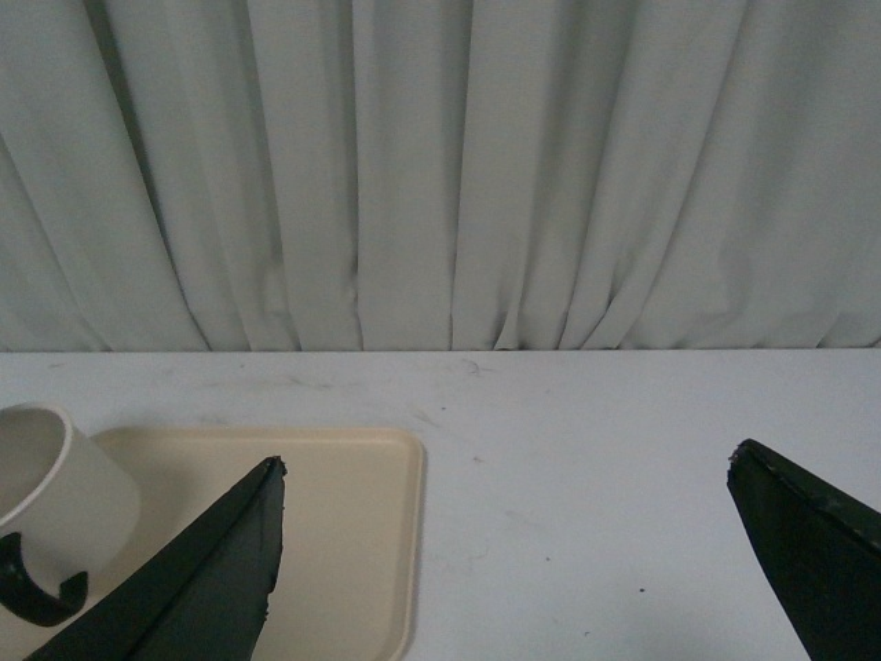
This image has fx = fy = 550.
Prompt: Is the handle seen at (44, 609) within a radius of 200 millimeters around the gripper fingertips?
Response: no

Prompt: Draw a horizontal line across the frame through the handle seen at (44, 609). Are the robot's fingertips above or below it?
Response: In the frame, the robot's fingertips are above the handle seen at (44, 609).

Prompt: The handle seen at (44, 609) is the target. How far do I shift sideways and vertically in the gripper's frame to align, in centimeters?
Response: It's 22 centimeters to the left and 20 centimeters down in the gripper's frame.

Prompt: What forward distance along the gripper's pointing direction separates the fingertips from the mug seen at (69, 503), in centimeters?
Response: It's 15 centimeters.

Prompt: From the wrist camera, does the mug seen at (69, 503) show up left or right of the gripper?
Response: Left, I think.

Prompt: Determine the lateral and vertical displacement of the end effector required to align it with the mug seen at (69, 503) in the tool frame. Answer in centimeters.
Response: The sideways and vertical offset from the gripper's axis to the mug seen at (69, 503) is 23 centimeters to the left and 18 centimeters down.

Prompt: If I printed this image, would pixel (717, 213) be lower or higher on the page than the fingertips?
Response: Pixel (717, 213) is higher in the image.

